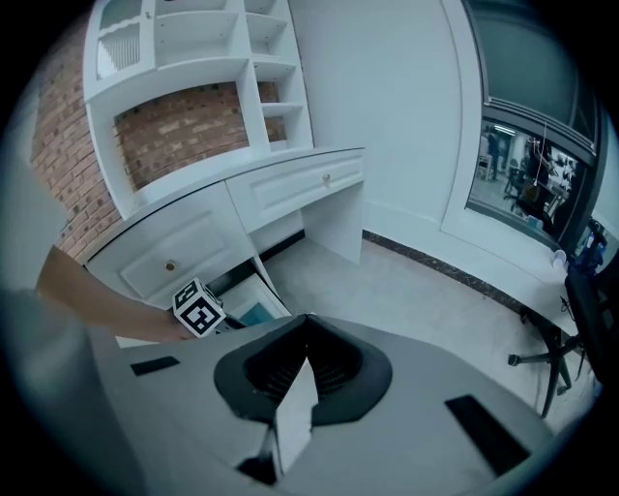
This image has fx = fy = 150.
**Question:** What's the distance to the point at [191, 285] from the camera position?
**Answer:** Roughly 21.2 centimeters from the viewpoint.

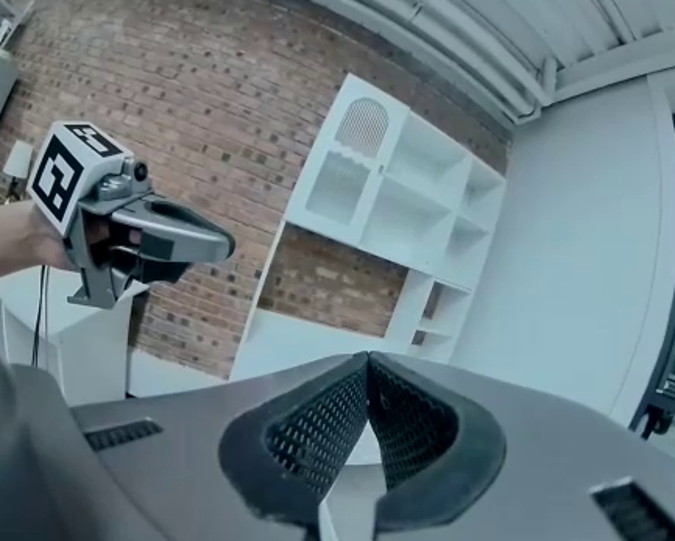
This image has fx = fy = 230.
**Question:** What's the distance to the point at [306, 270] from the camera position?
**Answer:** Roughly 119.6 centimeters from the viewpoint.

